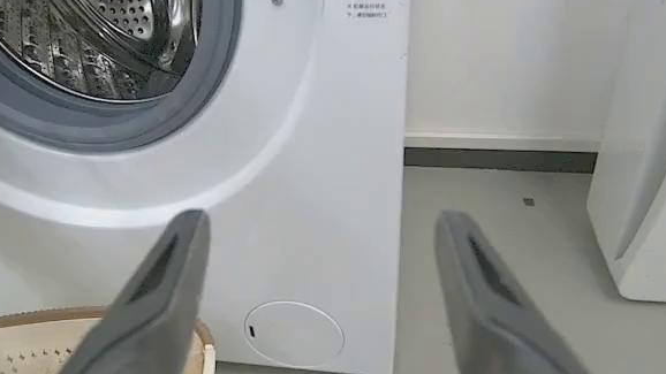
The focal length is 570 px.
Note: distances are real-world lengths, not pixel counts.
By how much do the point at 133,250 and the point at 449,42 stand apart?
619 mm

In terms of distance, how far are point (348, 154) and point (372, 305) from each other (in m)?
0.19

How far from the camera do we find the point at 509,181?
1.05 meters

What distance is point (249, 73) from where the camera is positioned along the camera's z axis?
484 millimetres

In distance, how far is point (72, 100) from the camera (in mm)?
585

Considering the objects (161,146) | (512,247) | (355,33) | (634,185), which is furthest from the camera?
(512,247)

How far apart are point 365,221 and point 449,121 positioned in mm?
545

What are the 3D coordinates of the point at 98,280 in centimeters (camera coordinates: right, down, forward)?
(-26.4, 10.5, 62.7)

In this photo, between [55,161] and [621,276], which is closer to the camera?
[55,161]

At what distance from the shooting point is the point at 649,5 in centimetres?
68.5

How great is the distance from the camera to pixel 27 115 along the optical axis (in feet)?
1.79

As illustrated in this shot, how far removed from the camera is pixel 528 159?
41.07 inches

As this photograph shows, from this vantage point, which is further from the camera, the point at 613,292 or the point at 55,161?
the point at 613,292

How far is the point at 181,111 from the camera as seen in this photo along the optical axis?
509mm

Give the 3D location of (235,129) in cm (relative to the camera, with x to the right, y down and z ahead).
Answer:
(-8.9, -5.3, 51.6)

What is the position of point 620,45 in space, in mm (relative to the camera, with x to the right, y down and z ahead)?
(453, -224, 911)

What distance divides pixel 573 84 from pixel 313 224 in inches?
24.45

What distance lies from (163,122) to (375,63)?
20.8 cm

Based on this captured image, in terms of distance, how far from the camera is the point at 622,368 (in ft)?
2.29

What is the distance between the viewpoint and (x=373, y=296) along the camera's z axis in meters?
0.59

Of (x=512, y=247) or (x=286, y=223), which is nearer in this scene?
(x=286, y=223)

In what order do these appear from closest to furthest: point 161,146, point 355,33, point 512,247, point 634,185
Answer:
point 355,33 < point 161,146 < point 634,185 < point 512,247

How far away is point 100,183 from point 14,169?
9.7 centimetres
